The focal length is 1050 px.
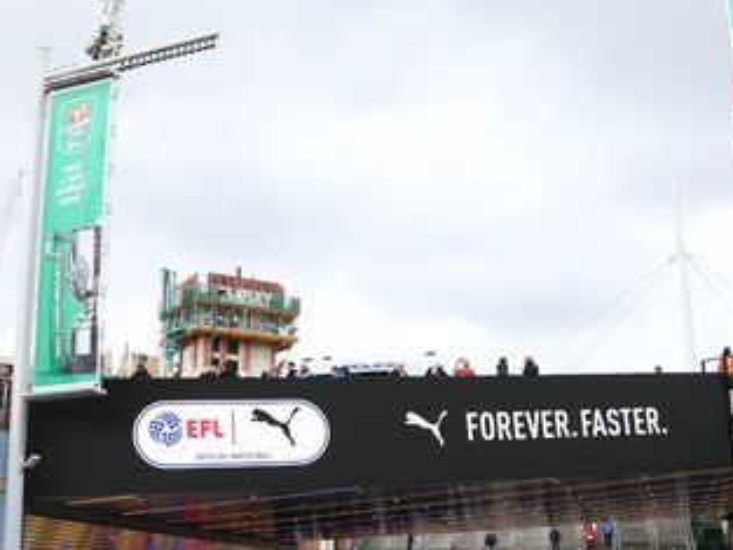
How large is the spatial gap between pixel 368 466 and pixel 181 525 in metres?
9.99

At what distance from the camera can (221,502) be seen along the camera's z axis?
22618 millimetres

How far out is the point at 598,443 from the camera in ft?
68.0

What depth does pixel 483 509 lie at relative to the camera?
98.4 ft

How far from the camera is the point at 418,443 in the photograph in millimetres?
20534

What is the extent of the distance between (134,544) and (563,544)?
41.3 meters

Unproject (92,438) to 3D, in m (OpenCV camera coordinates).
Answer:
(-5.38, 3.22, 20.31)

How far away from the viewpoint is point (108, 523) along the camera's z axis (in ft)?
78.4

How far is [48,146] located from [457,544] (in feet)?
160

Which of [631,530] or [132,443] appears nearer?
[132,443]

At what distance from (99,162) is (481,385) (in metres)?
8.51

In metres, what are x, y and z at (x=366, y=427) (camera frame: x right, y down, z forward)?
(-0.01, 2.96, 20.43)

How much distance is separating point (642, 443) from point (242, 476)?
784 centimetres

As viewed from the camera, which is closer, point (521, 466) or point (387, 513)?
point (521, 466)

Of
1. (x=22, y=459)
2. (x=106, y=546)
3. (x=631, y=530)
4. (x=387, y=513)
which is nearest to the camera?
(x=22, y=459)

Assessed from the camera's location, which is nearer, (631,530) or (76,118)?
(76,118)

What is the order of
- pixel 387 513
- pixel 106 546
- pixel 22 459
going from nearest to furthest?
pixel 22 459
pixel 106 546
pixel 387 513

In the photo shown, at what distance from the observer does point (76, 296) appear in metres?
19.7

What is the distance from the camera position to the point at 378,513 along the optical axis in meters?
29.7

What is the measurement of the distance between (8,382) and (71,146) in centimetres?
510

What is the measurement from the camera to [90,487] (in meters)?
20.1

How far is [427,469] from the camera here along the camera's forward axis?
67.2ft

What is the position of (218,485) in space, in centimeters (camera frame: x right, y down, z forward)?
(-286, 408, 2010)
